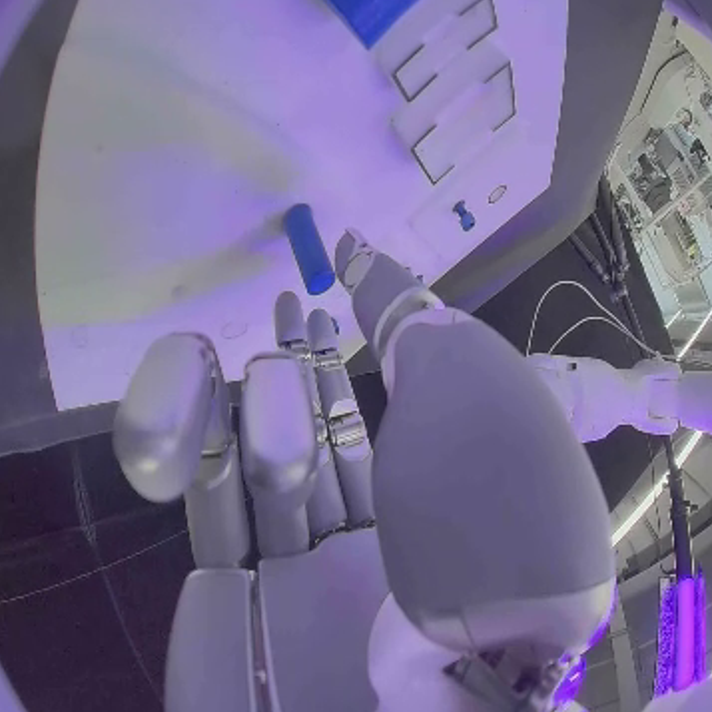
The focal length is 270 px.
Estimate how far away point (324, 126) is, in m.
0.109
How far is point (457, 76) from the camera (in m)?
0.103
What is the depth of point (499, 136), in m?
0.171
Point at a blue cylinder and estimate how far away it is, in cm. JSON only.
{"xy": [312, 258], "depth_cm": 12.4}
